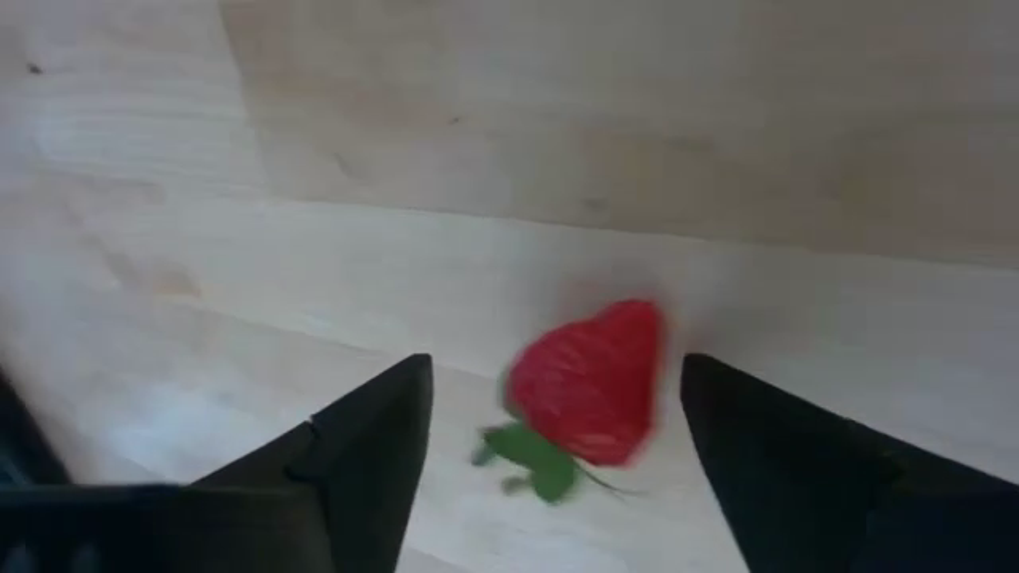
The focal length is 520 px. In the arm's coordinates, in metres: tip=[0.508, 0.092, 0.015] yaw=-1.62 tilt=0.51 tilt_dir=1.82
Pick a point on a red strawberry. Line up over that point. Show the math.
Red strawberry: pixel (581, 373)
Where the gripper would land: (561, 381)
Error right in the picture ≈ 0.006 m
Error up in the picture ≈ 0.010 m
Picture right, in the arm's axes = (cos(yaw), sin(yaw)) = (cos(-1.62), sin(-1.62)) = (-0.049, -0.999)
Picture up, in the arm's axes = (-sin(yaw), cos(yaw)) = (0.999, -0.049)
Move = error right * picture right + error up * picture up = 0.006 * (-0.049, -0.999) + 0.010 * (0.999, -0.049) = (0.010, -0.006) m
Goal = tip + move = (0.508, 0.092) + (0.010, -0.006) = (0.518, 0.086) m
Distance to move = sqrt(0.010^2 + (-0.006)^2) = 0.012 m
Lined up before moving (within 0.02 m)? 0.012 < 0.02, so yes
